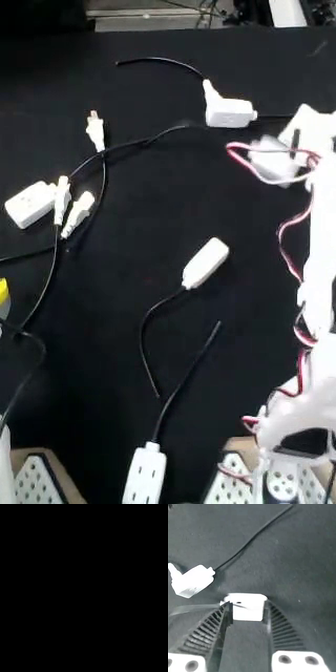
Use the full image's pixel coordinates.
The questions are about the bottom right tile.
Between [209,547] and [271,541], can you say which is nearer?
[271,541]

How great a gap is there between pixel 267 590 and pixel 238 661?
0.095 meters

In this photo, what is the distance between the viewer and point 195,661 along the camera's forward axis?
74mm

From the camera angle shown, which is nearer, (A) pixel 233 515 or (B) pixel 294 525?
(B) pixel 294 525

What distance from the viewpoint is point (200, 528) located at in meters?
0.237

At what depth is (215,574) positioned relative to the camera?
22.1 cm

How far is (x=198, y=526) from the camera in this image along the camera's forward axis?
0.239 metres

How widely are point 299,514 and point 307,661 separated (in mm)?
175

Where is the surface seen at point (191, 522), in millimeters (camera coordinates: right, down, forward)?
(-95, -102, 244)

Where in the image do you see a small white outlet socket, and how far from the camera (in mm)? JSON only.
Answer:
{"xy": [245, 609], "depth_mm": 168}

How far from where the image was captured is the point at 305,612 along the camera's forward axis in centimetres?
18.2

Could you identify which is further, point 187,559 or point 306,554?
point 187,559

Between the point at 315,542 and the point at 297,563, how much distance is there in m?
0.032

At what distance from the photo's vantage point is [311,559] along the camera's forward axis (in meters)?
0.186

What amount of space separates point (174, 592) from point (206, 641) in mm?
177

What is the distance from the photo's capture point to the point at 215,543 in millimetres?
227

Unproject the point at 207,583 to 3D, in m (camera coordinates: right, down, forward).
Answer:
(-0.061, -0.006, 0.218)

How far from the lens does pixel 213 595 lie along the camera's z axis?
218mm
